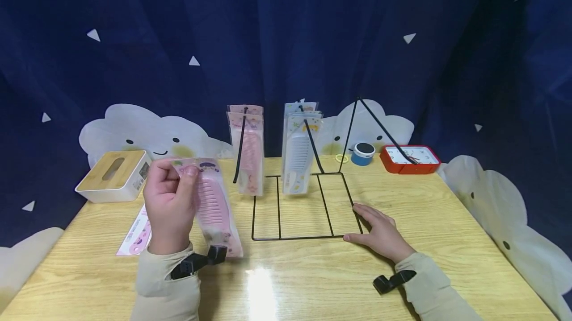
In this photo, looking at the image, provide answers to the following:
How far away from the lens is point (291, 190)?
0.539 metres

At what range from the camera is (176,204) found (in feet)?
0.903

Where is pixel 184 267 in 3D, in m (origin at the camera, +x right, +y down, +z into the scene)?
(-0.135, 0.163, 0.292)

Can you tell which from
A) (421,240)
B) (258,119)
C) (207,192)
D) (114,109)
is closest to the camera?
(207,192)

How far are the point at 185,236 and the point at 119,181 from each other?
36.2cm

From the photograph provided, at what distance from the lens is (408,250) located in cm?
41.1

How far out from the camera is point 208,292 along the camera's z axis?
40.9cm

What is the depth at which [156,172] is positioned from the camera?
0.899ft

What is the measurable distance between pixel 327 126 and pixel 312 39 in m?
0.253

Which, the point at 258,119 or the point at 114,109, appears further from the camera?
the point at 114,109

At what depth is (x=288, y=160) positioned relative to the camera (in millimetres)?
447

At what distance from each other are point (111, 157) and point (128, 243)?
11.48 inches

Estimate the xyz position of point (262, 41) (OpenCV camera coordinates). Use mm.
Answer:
(-41, -260, 421)

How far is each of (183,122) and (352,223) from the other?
52.4 cm

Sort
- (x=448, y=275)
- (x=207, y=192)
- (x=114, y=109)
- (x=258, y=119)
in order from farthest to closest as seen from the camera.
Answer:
(x=114, y=109)
(x=448, y=275)
(x=258, y=119)
(x=207, y=192)

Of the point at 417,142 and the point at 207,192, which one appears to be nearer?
the point at 207,192

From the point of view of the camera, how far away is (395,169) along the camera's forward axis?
635 mm

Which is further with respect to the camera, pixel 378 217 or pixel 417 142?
pixel 417 142

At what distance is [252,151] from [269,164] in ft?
0.738

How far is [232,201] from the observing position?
56.3cm

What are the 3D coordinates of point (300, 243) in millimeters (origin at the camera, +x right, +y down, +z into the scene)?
(38, 207, 477)

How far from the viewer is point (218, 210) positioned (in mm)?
336

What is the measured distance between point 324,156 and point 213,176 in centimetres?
46.3
